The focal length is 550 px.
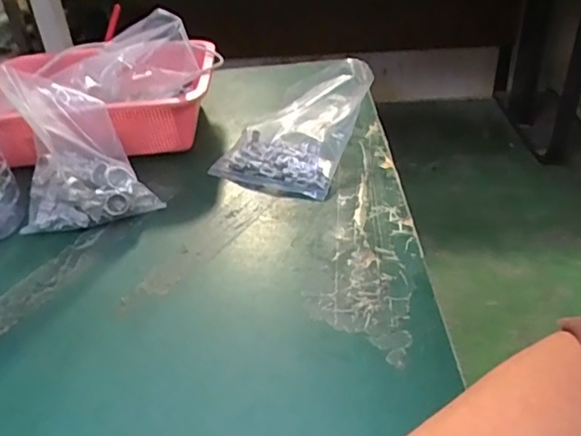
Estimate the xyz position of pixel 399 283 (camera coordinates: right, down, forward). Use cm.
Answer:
(8.9, 5.3, 44.7)

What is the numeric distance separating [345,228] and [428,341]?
5.98 inches

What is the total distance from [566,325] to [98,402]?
1.001ft

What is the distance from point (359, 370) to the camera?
14.76 inches

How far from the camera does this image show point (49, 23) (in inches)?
28.16

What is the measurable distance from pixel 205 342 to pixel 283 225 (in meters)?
0.155

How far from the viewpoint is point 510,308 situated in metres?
1.405

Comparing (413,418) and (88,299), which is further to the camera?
(88,299)

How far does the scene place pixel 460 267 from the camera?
5.114 feet

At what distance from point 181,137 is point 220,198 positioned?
105 mm

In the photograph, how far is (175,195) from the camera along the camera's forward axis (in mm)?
587

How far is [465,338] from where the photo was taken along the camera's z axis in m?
1.307

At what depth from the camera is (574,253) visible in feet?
5.145

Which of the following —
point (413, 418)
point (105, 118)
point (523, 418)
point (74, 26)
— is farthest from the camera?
point (74, 26)

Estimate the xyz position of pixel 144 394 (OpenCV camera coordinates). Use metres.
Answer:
(-0.100, 0.121, 0.376)

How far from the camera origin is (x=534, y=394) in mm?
280

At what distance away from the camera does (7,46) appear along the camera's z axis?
1.718 m

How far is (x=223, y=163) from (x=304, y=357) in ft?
0.935

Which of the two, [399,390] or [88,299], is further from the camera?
[88,299]

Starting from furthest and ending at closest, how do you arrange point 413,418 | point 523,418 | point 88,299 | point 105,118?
point 105,118 → point 88,299 → point 413,418 → point 523,418

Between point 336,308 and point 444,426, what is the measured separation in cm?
16.6

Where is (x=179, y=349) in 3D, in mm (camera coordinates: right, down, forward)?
(-82, 96, 401)
